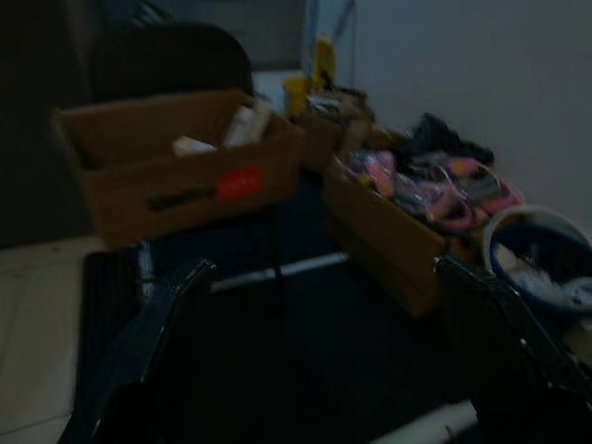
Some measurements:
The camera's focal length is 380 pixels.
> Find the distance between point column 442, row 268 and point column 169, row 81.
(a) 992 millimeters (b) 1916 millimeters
(a)
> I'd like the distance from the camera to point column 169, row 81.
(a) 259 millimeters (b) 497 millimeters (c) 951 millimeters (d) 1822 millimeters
(c)
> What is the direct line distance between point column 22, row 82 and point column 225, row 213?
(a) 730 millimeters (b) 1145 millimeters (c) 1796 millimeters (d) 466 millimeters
(a)
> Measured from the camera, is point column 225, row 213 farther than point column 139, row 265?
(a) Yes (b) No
(b)
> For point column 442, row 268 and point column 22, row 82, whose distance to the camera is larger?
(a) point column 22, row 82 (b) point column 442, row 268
(a)
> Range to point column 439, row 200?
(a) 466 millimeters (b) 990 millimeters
(b)
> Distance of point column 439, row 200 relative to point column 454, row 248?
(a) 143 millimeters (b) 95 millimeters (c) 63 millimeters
(a)
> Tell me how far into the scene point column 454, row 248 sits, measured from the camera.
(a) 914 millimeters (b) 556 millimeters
(a)
